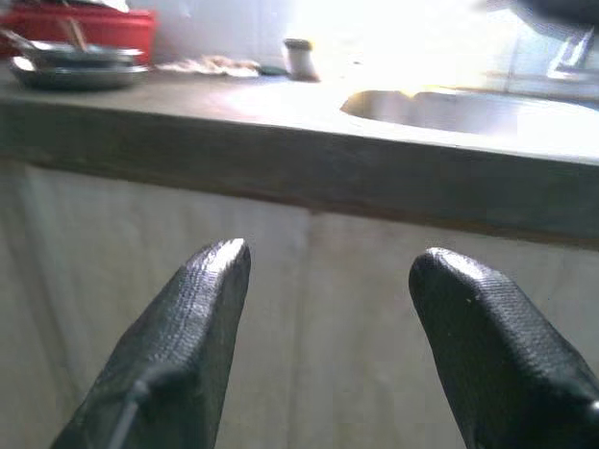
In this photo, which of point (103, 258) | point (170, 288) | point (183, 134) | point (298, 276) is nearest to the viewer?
point (170, 288)

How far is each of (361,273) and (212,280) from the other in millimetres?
412

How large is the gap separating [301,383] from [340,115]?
0.39m

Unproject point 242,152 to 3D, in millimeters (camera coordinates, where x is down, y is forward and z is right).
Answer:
(-77, 420, -61)

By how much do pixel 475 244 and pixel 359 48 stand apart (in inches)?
24.24

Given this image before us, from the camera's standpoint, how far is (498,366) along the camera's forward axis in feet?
0.21

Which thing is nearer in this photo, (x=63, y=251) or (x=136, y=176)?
(x=136, y=176)

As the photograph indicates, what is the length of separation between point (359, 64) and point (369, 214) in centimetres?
56.3

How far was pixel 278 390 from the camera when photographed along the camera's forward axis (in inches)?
23.96

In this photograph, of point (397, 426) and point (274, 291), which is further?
point (397, 426)

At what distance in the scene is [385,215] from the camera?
16.71 inches

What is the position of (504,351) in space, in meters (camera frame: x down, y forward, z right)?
(0.021, 0.063, 0.033)

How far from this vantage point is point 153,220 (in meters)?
0.51

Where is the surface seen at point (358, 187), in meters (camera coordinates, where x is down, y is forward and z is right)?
(-0.039, 0.406, 0.061)

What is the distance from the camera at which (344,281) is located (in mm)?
484

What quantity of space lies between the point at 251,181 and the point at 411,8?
0.63 metres

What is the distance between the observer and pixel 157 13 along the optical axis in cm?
92.4

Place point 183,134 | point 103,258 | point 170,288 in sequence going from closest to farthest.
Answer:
point 170,288 < point 183,134 < point 103,258

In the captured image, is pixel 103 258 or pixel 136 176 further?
pixel 103 258

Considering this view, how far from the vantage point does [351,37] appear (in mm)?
864

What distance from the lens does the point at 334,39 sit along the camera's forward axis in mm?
873

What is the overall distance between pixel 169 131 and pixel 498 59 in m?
0.73

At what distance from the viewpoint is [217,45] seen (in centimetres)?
92.5
